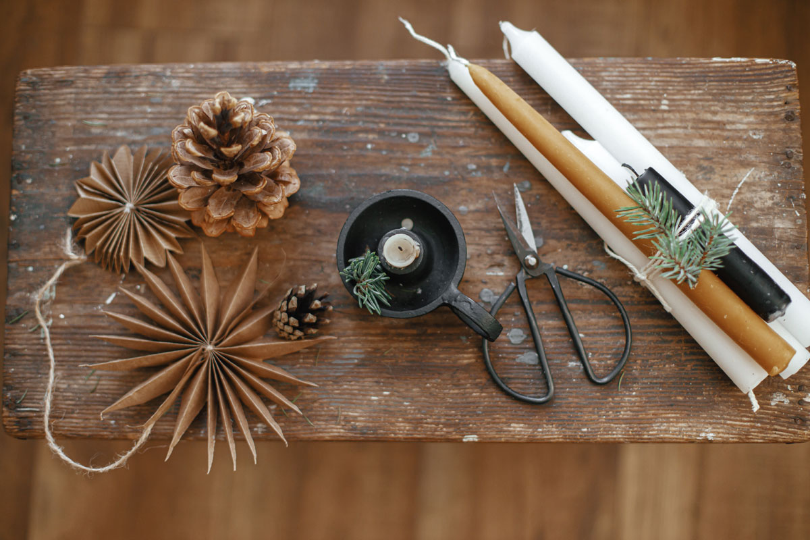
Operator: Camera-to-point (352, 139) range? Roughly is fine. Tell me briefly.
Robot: Close to 42 cm.
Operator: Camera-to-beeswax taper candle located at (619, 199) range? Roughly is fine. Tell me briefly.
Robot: Close to 37 cm.
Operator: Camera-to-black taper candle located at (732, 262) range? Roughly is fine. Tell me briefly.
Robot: Close to 36 cm.
